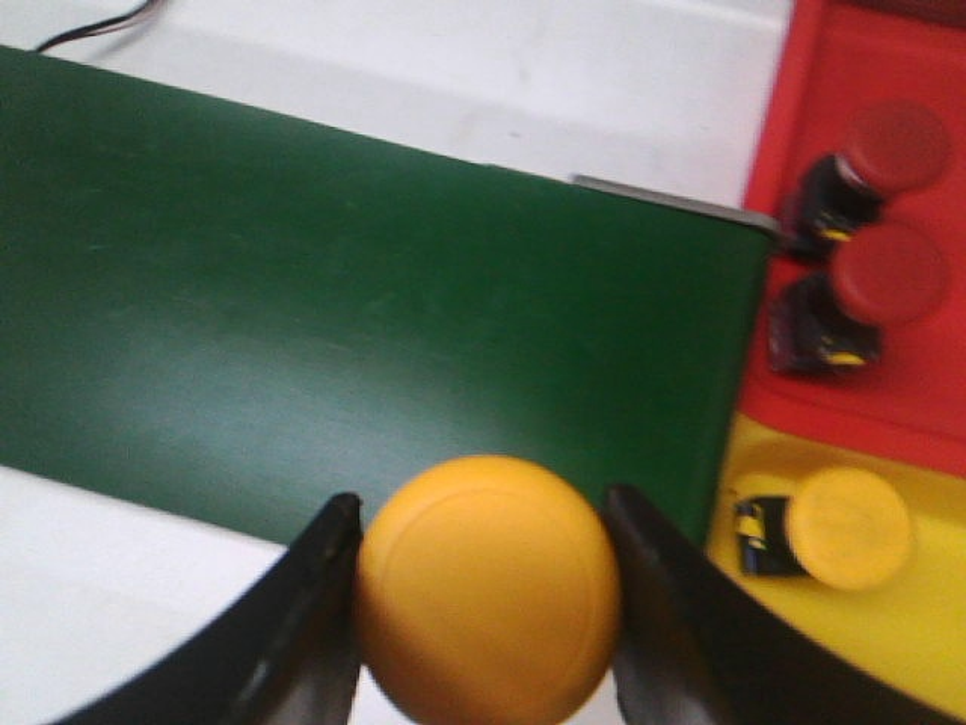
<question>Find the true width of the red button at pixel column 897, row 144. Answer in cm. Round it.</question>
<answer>Roughly 4 centimeters.</answer>
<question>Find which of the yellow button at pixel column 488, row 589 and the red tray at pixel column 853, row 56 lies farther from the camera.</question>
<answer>The red tray, I'd say.</answer>
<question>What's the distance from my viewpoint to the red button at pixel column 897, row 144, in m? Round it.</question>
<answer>The depth is 0.27 meters.</answer>
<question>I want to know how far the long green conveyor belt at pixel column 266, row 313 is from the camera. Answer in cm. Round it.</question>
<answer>Somewhere near 26 centimeters.</answer>
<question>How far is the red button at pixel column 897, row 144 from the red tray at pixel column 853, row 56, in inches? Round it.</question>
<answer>Best guess: 5 inches.</answer>
